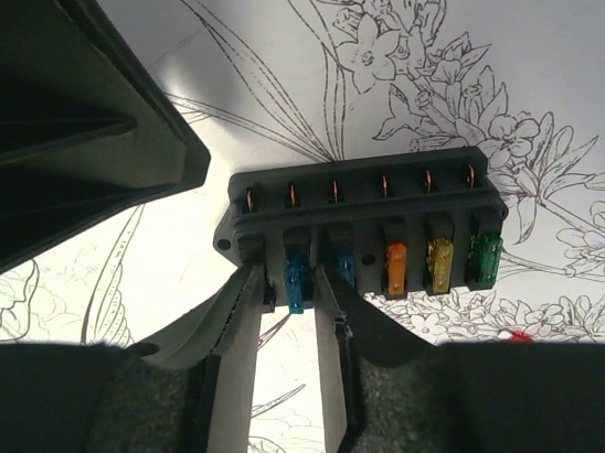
[INFO] camera range to point (x=211, y=20): 5.3 inches
[INFO] the small blue plastic fuse at pixel (x=295, y=271) depth: 5.7 inches
[INFO] camera range to point (x=16, y=367): 1.3 inches
[INFO] depth at point (x=151, y=265): 7.2 inches
[INFO] point (x=257, y=401) or point (x=575, y=212) in front: point (x=575, y=212)
[INFO] depth of point (x=276, y=143): 6.2 inches
[INFO] point (x=484, y=30) z distance from camera: 5.5 inches
